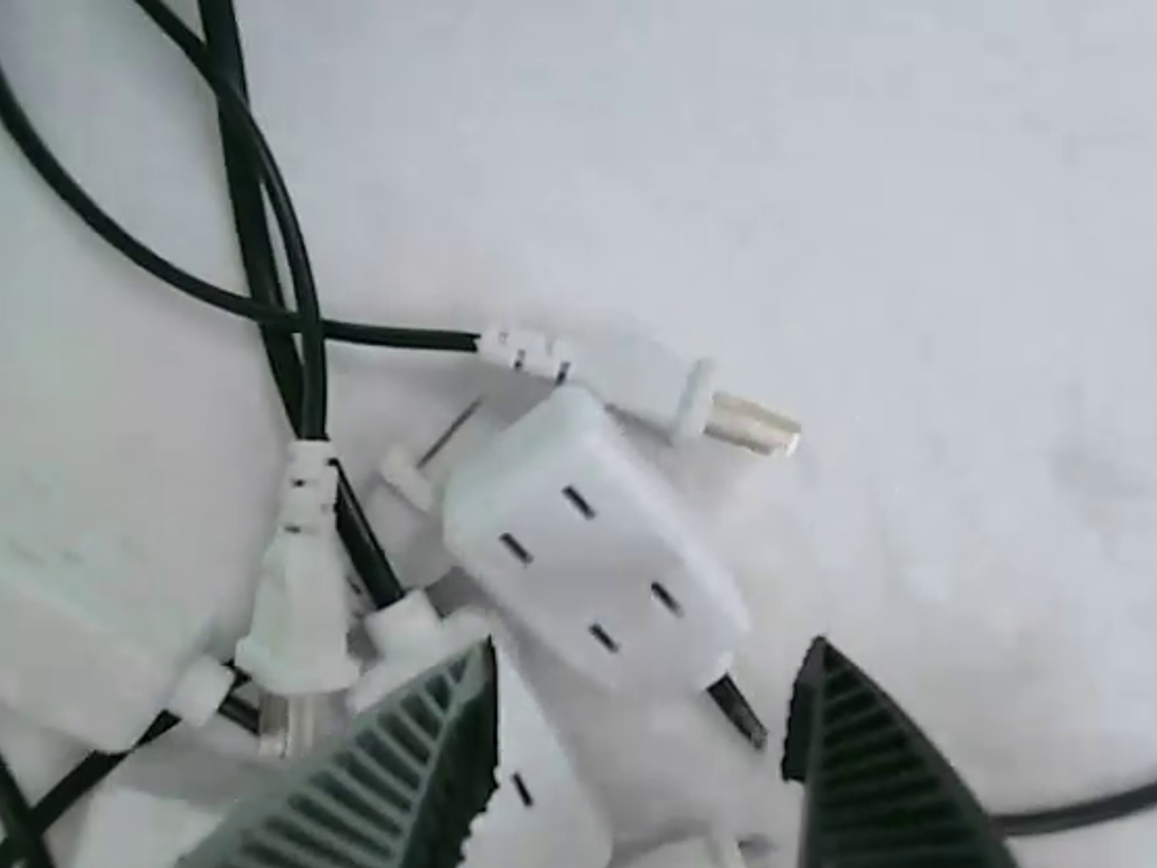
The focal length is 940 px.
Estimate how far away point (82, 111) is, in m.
0.129
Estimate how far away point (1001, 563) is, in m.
0.156
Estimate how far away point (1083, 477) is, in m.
0.152
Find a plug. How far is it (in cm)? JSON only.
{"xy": [637, 375], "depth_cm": 14.2}
